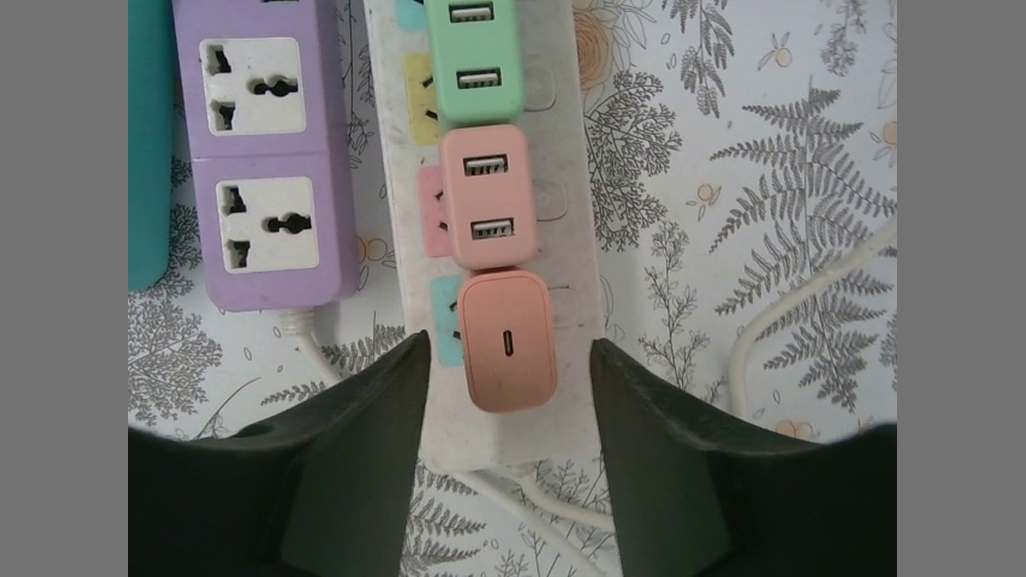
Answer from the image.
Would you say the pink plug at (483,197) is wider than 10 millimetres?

Yep

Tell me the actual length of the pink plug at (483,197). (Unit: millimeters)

It's about 40 millimetres long.

